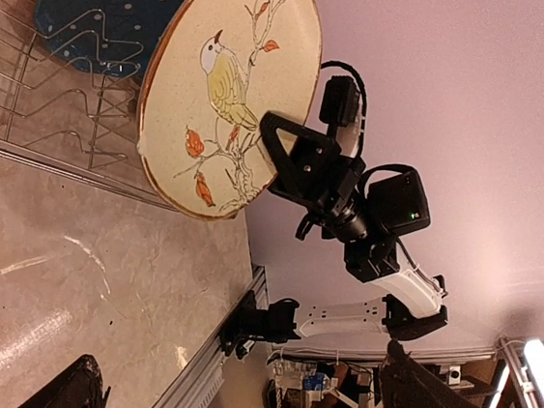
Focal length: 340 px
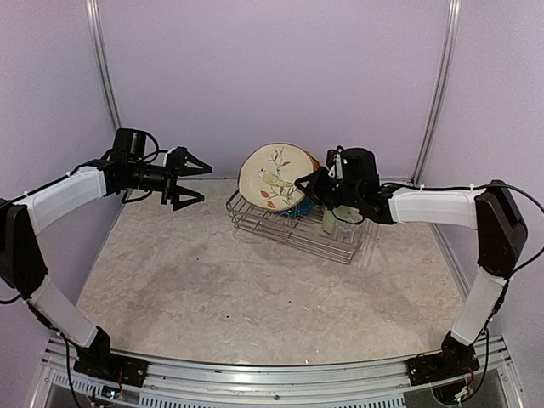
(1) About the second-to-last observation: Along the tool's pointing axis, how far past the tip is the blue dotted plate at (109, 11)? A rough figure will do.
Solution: 277 mm
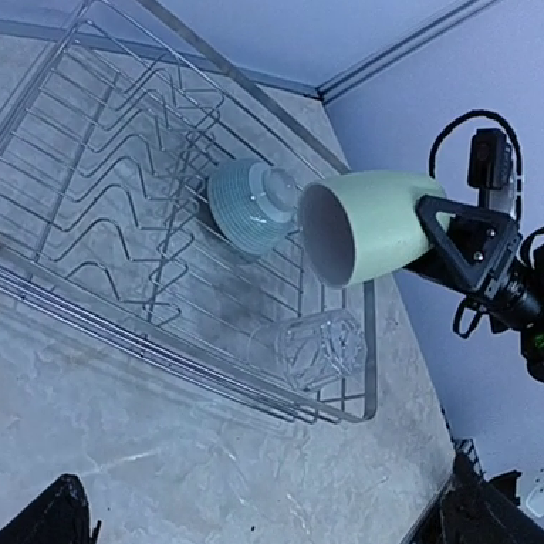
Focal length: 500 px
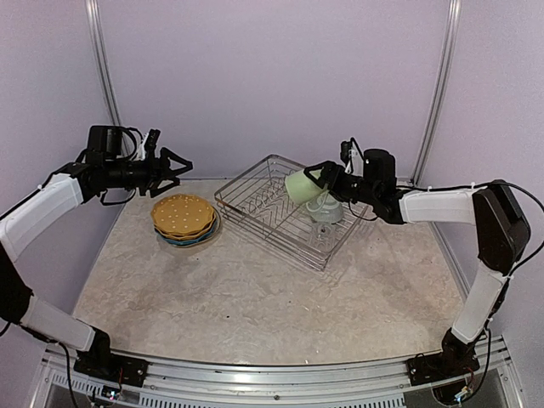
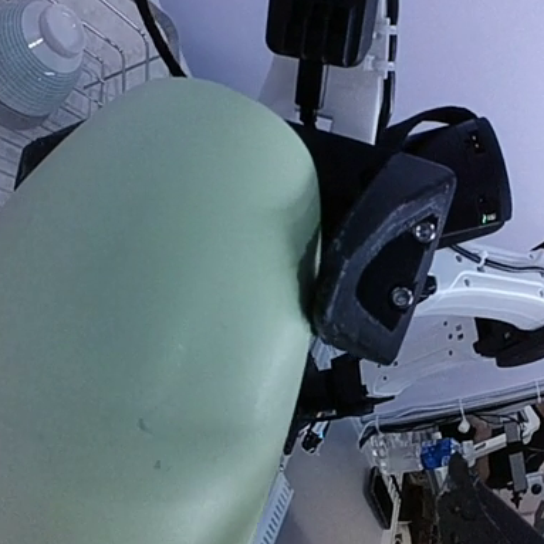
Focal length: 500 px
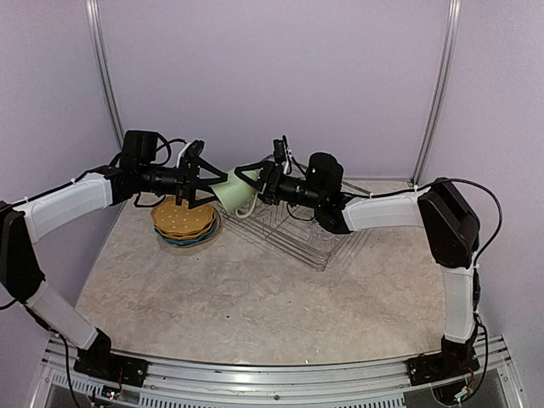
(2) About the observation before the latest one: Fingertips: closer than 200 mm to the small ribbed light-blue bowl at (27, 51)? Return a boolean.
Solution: false
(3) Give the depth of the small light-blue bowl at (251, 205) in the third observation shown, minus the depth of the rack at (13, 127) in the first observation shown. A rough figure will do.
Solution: 231 mm
